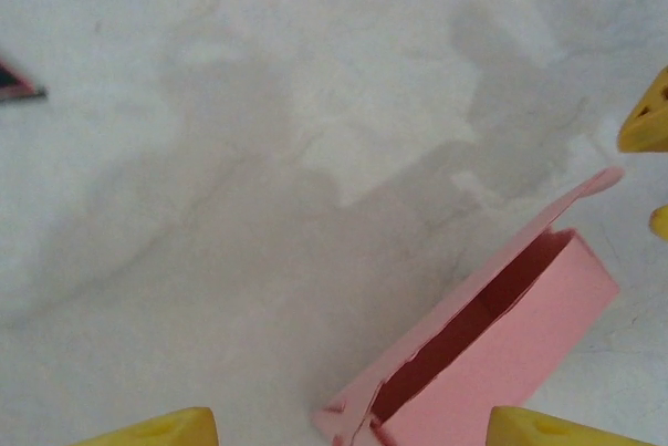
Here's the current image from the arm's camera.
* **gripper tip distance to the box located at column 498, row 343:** 118 mm
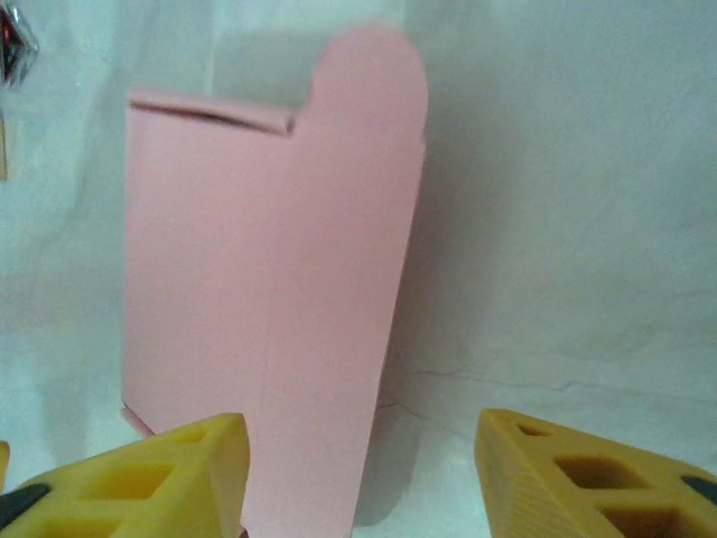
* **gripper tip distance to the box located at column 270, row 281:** 60 mm
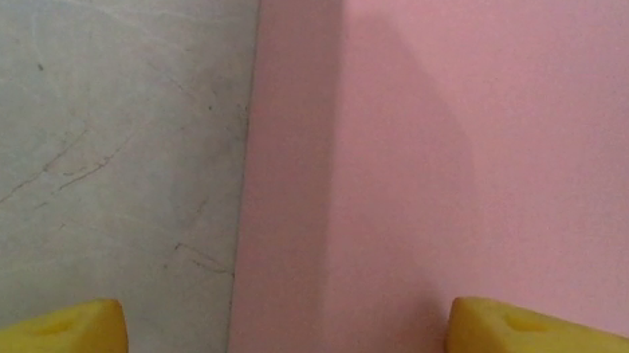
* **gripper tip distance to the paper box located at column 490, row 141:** 55 mm
